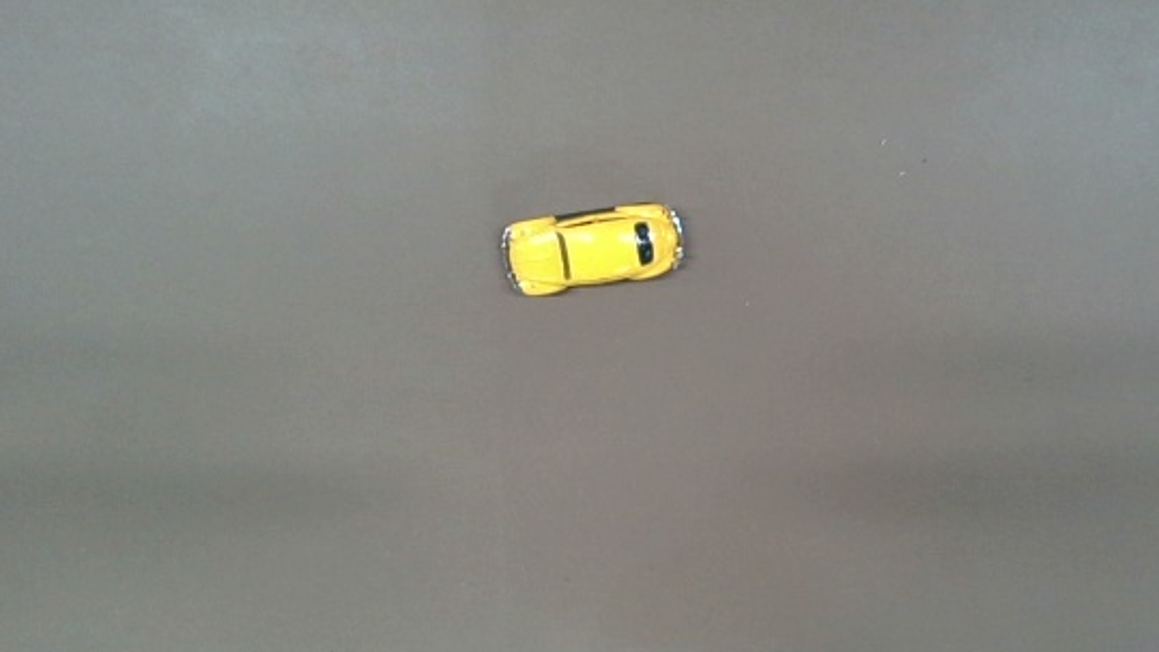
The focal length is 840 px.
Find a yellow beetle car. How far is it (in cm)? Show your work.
Location: (624, 244)
Endpoints: (503, 262), (682, 234)
Apparent size = sqrt((682 - 503)**2 + (262 - 234)**2) = 181 px
Physical size ~ 11.3 cm
Distance from the camera = focal length * physical size / apparent size = 840 * 11.3 / 181 = 52.4 cm
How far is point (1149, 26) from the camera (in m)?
0.509
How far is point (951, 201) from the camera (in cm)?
53.5
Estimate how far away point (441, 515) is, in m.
0.585
